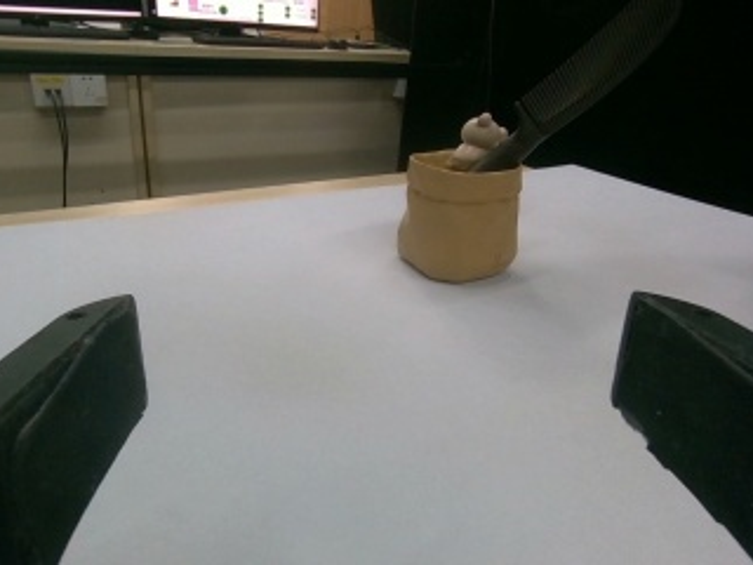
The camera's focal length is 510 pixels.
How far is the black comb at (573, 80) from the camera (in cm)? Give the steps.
Actual size ≈ 2.9 cm
Endpoints: (562, 67), (593, 102)
Size in the image = sqrt((593 - 562)^2 + (102 - 67)^2) = 47 px
Distance = focal length * actual size / size in the image = 510 * 2.9 / 47 = 31.5 cm
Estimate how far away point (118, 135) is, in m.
1.400
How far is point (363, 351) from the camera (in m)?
0.273
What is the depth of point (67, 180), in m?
1.382
